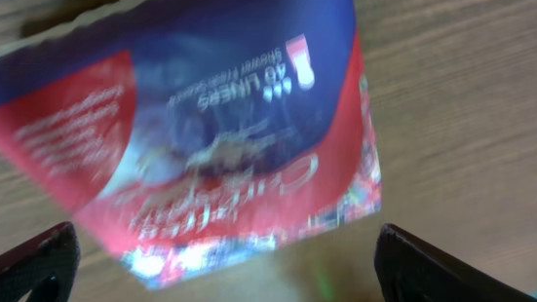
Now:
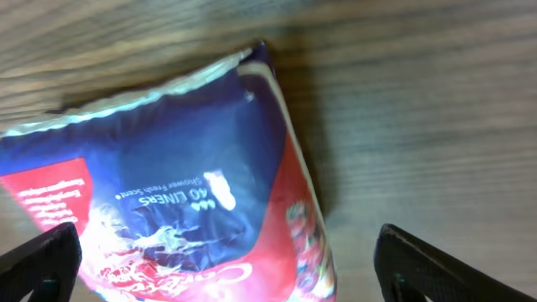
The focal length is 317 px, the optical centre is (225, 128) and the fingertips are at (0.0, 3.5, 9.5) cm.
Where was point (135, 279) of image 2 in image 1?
[188, 212]
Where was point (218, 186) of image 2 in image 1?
[299, 58]
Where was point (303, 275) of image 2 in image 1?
[364, 158]
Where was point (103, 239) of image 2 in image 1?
[147, 168]
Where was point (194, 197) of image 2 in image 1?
[269, 79]
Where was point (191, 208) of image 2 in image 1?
[263, 97]
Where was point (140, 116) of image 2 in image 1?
out of view
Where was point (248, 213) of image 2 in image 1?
[323, 90]
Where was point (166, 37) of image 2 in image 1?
out of view
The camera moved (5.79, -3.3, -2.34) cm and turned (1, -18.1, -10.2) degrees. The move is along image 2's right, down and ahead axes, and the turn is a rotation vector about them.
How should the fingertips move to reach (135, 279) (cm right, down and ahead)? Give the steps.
In image 1: (188, 212)
Lens distortion: small
Corrected for the turn = (188, 212) rotated by (-1, 18.1, 10.2) degrees = (274, 220)
Shift in x = 274 - 135 = 139 px
Pixels from centre = 274 - 225 = 49 px
Depth = (focal length * move right - pixels from centre * move ahead) / shift = (317 * 5.79 - 49 * (-2.34)) / 139 = (1835.43 - (-114.66)) / 139 = 1950.09 / 139 = 14.0 cm
Right of the camera = (x - centre x) * depth / focal length = (135 - 225) * 14.0 / 317 = -4.0 cm
Down from the camera = (y - centre y) * depth / focal length = (279 - 128) * 14.0 / 317 = 6.7 cm
Offset = (right, down, depth) - fingertips = (-4.0, 6.7, 14.0) - (0.0, 3.5, 9.5) = (-4.0, 3.2, 4.5) cm
If I closed now, would that point be between the fingertips? no
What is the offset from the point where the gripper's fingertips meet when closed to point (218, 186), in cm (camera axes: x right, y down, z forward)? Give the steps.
In image 1: (299, 58)
Lens distortion: small
Corrected for the turn = (299, 58) rotated by (-1, 18.1, 10.2) degrees = (429, 80)
Shift in x = 429 - 218 = 211 px
Pixels from centre = 429 - 225 = 204 px
Depth = (focal length * move right - pixels from centre * move ahead) / shift = (317 * 5.79 - 204 * (-2.34)) / 211 = (1835.43 - (-477.36)) / 211 = 2312.79 / 211 = 11.0 cm
Right of the camera = (x - centre x) * depth / focal length = (218 - 225) * 11.0 / 317 = -0.2 cm
Down from the camera = (y - centre y) * depth / focal length = (186 - 128) * 11.0 / 317 = 2.0 cm
Offset = (right, down, depth) - fingertips = (-0.2, 2.0, 11.0) - (0.0, 3.5, 9.5) = (-0.2, -1.5, 1.5) cm
If I closed now, would that point be between the fingertips? no
